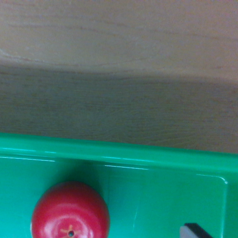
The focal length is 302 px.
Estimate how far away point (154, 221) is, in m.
0.340
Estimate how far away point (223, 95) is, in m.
0.342
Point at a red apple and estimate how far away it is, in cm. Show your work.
Pixel: (70, 212)
Edges: (34, 209), (107, 209)
Apparent size = 107 - 34 = 73 px
Real size: about 7.0 cm
Depth = focal length * real size / apparent size = 302 * 7.0 / 73 = 29.0 cm
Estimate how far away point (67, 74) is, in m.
0.341
